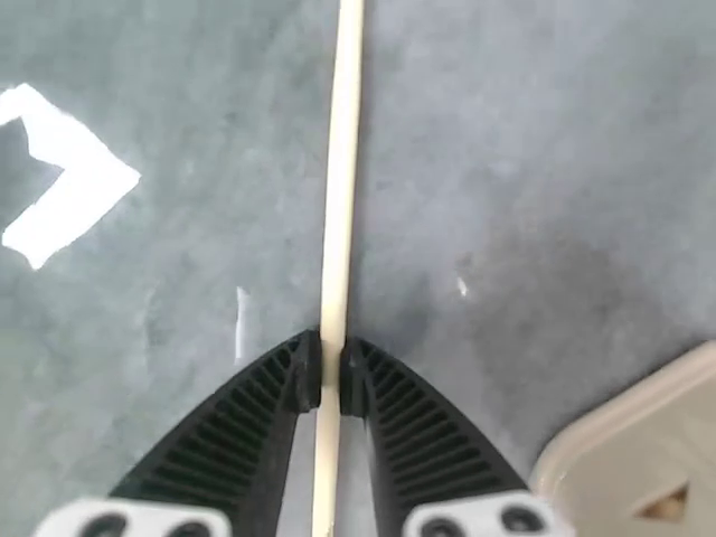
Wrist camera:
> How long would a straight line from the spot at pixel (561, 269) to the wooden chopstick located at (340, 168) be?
5.8 centimeters
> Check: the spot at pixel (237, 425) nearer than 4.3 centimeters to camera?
no
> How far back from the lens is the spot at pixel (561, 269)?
12.2 centimeters
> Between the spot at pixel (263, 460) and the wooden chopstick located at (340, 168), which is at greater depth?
the wooden chopstick located at (340, 168)
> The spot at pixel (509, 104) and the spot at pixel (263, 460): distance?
8.8 centimeters
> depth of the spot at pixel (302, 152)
11.0 centimeters
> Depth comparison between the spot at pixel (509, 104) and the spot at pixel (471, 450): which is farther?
the spot at pixel (509, 104)
